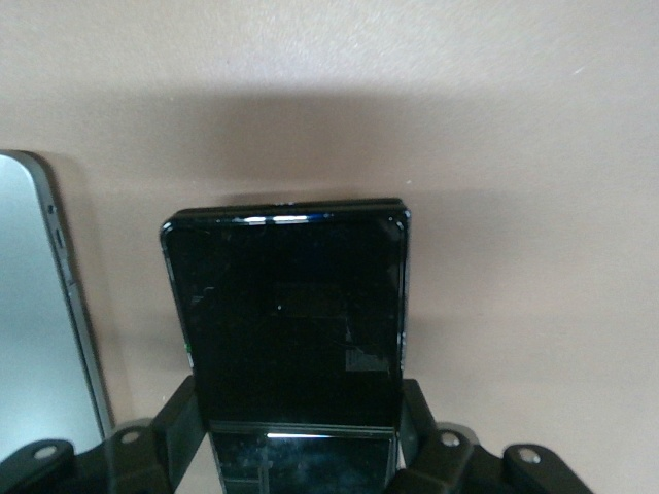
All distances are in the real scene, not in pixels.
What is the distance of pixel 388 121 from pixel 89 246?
0.13 m

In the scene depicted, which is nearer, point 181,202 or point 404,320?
point 404,320

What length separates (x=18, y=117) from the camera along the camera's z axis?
0.475 feet

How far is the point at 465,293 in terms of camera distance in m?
0.17

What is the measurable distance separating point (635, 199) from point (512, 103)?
6.4 cm

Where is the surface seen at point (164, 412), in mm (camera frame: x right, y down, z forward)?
(-54, 52, 126)

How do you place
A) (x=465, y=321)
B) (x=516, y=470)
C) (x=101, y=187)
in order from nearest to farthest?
(x=516, y=470) → (x=101, y=187) → (x=465, y=321)

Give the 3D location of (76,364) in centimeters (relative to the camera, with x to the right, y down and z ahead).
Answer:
(-11.4, 5.2, 17.5)

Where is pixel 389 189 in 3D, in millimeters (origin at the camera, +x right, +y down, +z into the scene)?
(22, -23, 153)

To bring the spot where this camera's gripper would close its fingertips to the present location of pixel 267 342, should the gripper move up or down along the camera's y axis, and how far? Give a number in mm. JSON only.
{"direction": "up", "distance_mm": 29}

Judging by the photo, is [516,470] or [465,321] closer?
[516,470]

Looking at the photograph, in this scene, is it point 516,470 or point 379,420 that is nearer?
point 516,470

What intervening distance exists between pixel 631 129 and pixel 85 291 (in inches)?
8.93

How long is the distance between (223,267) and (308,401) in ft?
0.18

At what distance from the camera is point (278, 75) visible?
0.455 ft

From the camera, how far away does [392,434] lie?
14.2cm

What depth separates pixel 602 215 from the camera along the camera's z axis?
0.513ft

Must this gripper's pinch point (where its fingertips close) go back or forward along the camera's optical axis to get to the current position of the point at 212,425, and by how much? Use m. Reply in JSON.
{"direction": "back", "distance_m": 0.020}

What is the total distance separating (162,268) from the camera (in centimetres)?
16.6

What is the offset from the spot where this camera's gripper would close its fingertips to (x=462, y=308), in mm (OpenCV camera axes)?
(67, -34, 9)

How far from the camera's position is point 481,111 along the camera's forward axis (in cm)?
14.3

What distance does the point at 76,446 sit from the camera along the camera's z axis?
19.4 centimetres

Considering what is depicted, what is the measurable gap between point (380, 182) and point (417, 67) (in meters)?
0.04

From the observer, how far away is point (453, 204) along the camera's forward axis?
0.510 feet

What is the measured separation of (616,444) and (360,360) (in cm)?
16.5

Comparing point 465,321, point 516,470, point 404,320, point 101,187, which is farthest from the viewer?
point 465,321

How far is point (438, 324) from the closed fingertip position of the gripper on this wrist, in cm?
6.4
